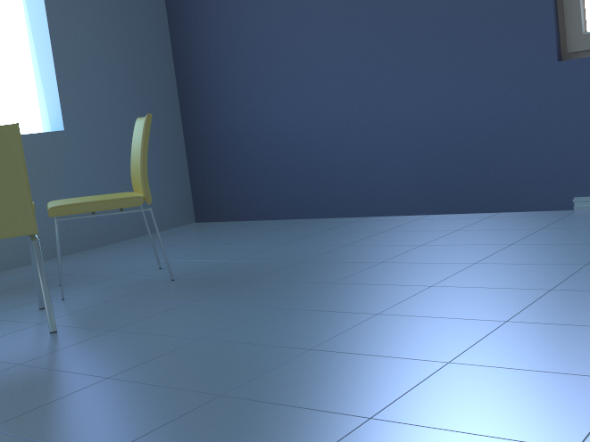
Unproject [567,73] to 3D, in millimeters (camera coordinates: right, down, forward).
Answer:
(1276, -694, 3790)

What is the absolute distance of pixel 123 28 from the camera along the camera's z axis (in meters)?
4.88

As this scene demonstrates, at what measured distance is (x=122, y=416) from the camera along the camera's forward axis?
1.71 metres

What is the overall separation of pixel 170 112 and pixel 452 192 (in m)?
2.00

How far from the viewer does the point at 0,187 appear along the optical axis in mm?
2510

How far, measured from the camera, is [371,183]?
4.51 meters

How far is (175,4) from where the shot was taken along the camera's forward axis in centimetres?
513

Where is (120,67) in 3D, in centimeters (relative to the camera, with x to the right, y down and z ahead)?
(-108, -95, 485)

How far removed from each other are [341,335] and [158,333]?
23.7 inches

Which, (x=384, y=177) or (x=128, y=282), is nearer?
(x=128, y=282)

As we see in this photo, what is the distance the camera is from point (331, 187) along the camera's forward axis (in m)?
4.67

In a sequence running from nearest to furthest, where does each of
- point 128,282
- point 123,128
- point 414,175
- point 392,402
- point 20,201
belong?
1. point 392,402
2. point 20,201
3. point 128,282
4. point 414,175
5. point 123,128

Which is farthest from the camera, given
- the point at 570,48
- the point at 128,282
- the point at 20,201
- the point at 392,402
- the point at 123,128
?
the point at 123,128

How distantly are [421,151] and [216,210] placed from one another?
1.55m

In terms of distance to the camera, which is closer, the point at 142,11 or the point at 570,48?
the point at 570,48

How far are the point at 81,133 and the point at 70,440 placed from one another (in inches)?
128

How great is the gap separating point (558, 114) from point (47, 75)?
2.78 meters

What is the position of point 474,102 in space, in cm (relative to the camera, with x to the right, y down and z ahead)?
(91, -61, 408)

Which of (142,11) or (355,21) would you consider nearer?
(355,21)

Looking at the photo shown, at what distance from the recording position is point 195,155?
526 centimetres

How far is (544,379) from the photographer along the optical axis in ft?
5.45

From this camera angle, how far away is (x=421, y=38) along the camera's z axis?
4181 mm

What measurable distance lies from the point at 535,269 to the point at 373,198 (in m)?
1.88
